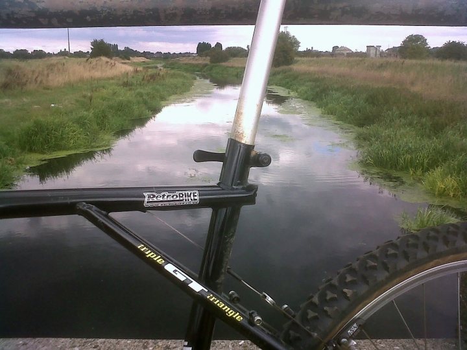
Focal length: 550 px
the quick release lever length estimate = 9.1 cm
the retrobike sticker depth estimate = 63.2 cm
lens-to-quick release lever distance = 64.9 cm
